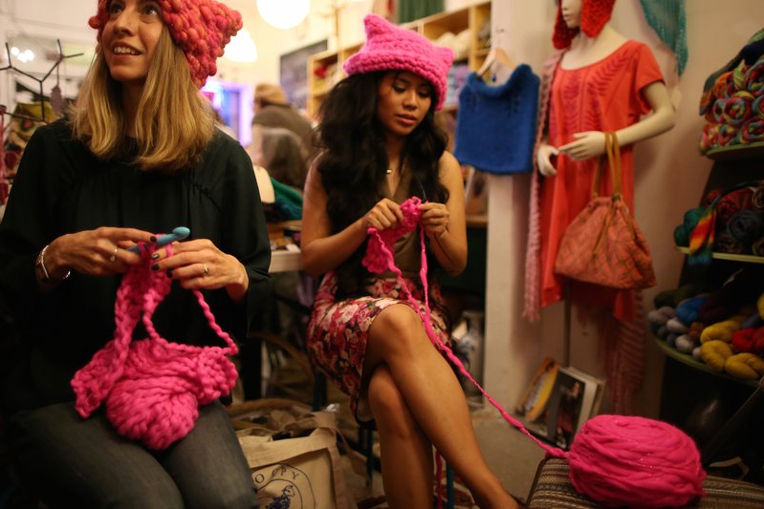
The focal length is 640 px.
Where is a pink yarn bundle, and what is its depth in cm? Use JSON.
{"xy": [152, 366], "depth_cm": 114.0}
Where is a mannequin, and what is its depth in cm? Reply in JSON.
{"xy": [582, 119], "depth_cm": 197.0}
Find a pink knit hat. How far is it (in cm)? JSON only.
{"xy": [178, 12], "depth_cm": 125.1}
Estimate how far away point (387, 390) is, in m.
1.348
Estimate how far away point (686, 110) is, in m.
2.008
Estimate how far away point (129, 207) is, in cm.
123.8
